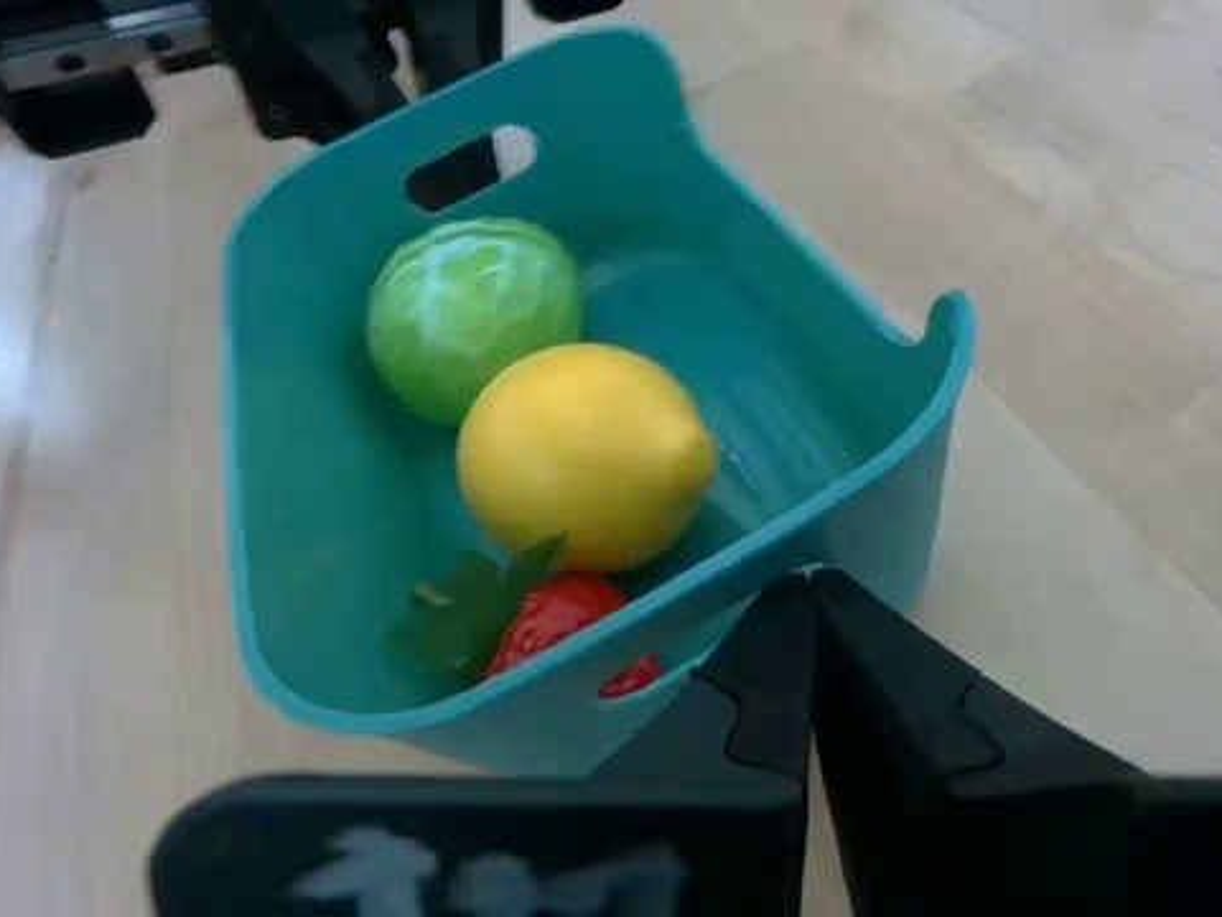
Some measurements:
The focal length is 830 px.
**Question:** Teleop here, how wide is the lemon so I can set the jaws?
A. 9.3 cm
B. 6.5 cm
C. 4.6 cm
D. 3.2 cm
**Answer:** C. 4.6 cm

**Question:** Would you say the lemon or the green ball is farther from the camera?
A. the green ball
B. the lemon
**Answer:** A. the green ball

